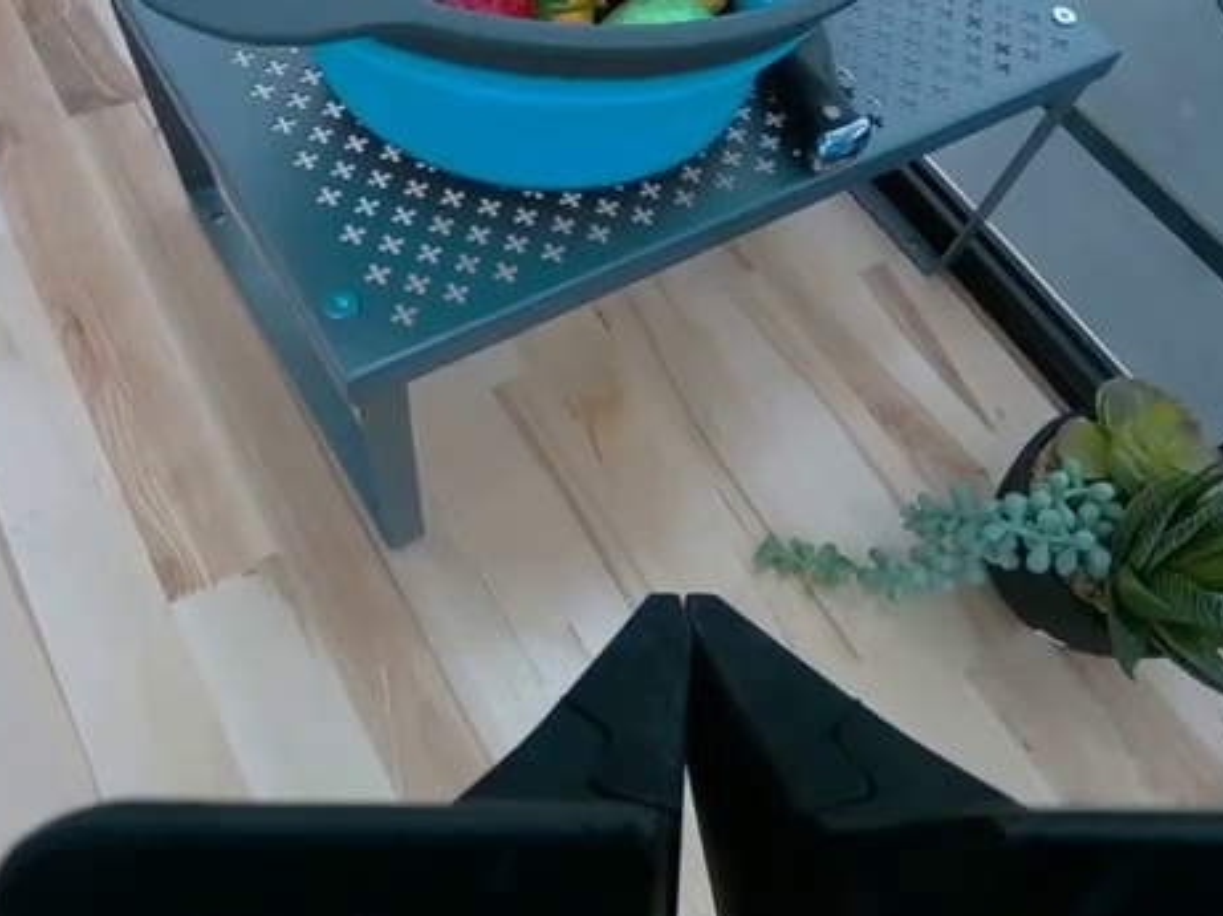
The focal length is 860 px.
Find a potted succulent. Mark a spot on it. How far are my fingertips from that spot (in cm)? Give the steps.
Where the fingertips would meet: pixel (688, 627), depth ≈ 10.9 cm
Potted succulent: pixel (1118, 542), depth ≈ 30.5 cm
Forward = object depth - fingertip depth = 30.5 - 10.9 = 19.6 cm
Right of the fingertips ≈ 17.2 cm
Down from the fingertips ≈ 0.4 cm
Straight-line distance = sqrt(forward^2 + right^2 + down^2) = sqrt(19.6^2 + 17.2^2 + 0.4^2) = 26.1 cm
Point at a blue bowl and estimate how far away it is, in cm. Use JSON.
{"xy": [515, 131], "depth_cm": 21.9}
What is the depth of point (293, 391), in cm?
37.6
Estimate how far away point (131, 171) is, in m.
0.416
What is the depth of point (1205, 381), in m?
1.542
